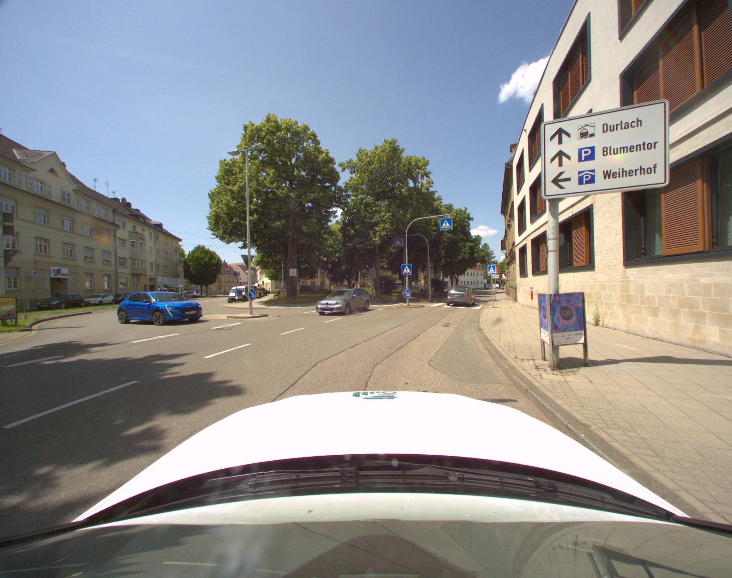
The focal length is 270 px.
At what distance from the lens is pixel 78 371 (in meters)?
4.96

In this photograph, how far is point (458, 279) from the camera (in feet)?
236

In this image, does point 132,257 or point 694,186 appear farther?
point 132,257

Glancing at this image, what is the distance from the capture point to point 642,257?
7074 millimetres

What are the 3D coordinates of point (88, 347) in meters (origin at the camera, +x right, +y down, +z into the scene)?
(-7.28, 1.54, 7.05)

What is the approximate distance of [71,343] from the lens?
25.0 feet

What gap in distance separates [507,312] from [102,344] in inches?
622

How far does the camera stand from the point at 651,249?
23.5ft

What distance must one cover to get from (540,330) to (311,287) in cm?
6316

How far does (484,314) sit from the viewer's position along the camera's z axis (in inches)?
530

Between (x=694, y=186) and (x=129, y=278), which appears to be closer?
(x=694, y=186)

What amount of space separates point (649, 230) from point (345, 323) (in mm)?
9731

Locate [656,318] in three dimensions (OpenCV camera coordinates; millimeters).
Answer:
(6620, 708, 6361)

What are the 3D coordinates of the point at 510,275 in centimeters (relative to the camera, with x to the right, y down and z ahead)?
(1705, -141, 3342)

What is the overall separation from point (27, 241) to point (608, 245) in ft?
159

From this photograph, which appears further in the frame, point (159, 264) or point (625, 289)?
point (159, 264)

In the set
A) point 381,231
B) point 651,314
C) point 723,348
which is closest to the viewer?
point 723,348

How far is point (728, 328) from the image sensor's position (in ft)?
15.7

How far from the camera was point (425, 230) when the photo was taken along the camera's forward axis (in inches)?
1116

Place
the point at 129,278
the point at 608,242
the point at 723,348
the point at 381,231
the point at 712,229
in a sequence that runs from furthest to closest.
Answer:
the point at 129,278
the point at 381,231
the point at 608,242
the point at 712,229
the point at 723,348

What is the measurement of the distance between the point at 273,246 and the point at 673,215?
24372mm

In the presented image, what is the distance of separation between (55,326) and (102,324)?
64.6 inches

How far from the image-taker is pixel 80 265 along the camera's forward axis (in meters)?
36.4
